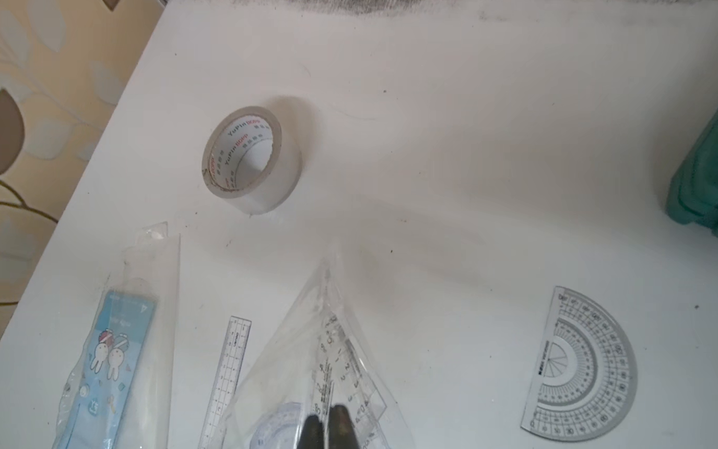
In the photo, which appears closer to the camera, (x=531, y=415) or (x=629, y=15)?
(x=531, y=415)

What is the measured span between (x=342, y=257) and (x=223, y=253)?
0.454ft

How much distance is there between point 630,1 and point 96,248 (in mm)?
625

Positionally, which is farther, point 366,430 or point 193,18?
point 193,18

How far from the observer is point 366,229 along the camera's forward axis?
0.334 metres

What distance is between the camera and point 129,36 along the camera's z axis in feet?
1.849

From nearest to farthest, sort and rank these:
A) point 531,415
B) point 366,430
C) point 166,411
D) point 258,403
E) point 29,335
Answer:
point 531,415, point 366,430, point 258,403, point 166,411, point 29,335

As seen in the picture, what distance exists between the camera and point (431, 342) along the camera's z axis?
11.42 inches

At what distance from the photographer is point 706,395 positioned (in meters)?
0.242

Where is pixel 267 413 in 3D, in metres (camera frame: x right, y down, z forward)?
(-0.083, 0.159, 0.304)

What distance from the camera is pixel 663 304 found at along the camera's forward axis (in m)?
0.261

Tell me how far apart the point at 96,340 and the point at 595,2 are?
609mm

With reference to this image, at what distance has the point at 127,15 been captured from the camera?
0.554 m

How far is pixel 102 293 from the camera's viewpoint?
15.76 inches

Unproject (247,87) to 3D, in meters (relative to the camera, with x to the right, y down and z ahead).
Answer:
(-0.144, -0.162, 0.436)

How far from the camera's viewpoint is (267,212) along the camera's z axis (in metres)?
0.371

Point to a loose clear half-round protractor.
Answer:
[580,366]

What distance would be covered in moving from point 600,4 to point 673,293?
0.238 m
